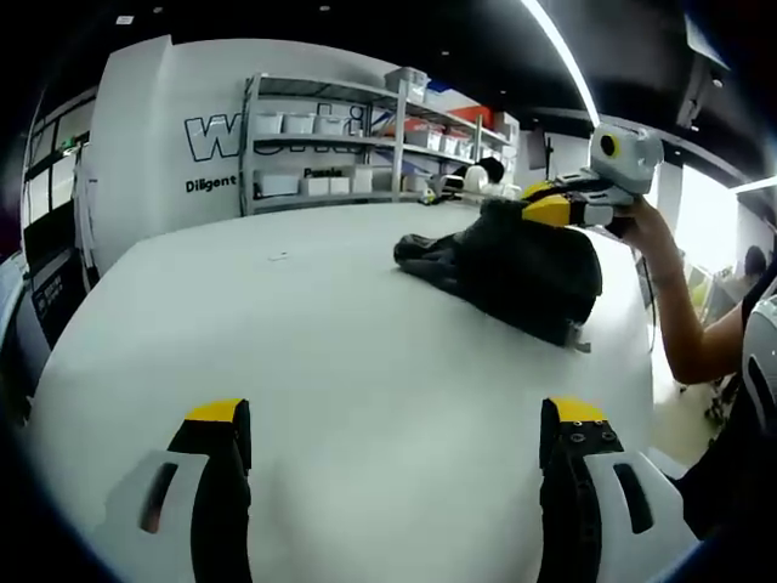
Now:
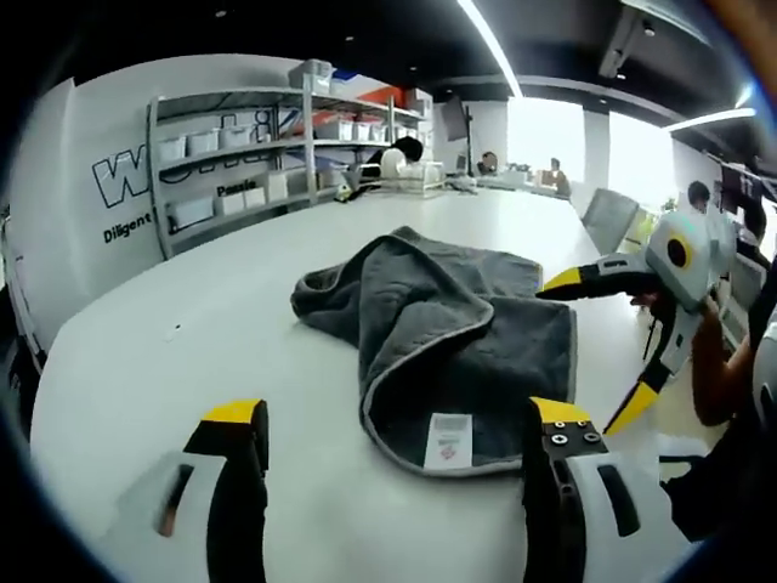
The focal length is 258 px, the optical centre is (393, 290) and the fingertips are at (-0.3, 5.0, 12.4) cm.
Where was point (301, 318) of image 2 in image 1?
[399, 264]
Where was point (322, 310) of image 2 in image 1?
[418, 259]
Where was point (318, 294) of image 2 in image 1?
[419, 247]
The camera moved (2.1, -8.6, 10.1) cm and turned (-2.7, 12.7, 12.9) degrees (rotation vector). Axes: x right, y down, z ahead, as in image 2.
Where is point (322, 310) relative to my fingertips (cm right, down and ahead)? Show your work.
Same point in image 1: (418, 259)
Lens distortion: small
Corrected for the turn = (418, 259) rotated by (2.7, -12.7, -12.9) degrees = (352, 248)
Shift in y = 248 - 310 = -62 px
Pixels from centre = 248 - 290 = -42 px
Depth = (focal length * move down - pixels from centre * move ahead) / shift = (258 * (-8.6) - (-42) * 10.1) / (-62) = (-2218.8 - (-424.2)) / (-62) = -1794.6 / (-62) = 28.9 cm
Right of the camera ~ -8.2 cm
Down from the camera ~ 2.3 cm
From the fingertips = (right, down, depth) - fingertips = (-8.2, 2.3, 28.9) - (-0.3, 5.0, 12.4) = (-7.9, -2.7, 16.5) cm
Between the fingers? no
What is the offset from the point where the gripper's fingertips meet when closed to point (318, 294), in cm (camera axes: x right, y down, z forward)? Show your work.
Same point in image 1: (419, 247)
Lens distortion: small
Corrected for the turn = (419, 247) rotated by (2.7, -12.7, -12.9) degrees = (350, 236)
Shift in y = 236 - 294 = -58 px
Pixels from centre = 236 - 290 = -54 px
Depth = (focal length * move down - pixels from centre * move ahead) / shift = (258 * (-8.6) - (-54) * 10.1) / (-58) = (-2218.8 - (-545.4)) / (-58) = -1673.4 / (-58) = 28.9 cm
Right of the camera ~ -8.7 cm
Down from the camera ~ 0.5 cm
From the fingertips = (right, down, depth) - fingertips = (-8.7, 0.5, 28.9) - (-0.3, 5.0, 12.4) = (-8.4, -4.5, 16.5) cm
Between the fingers? no
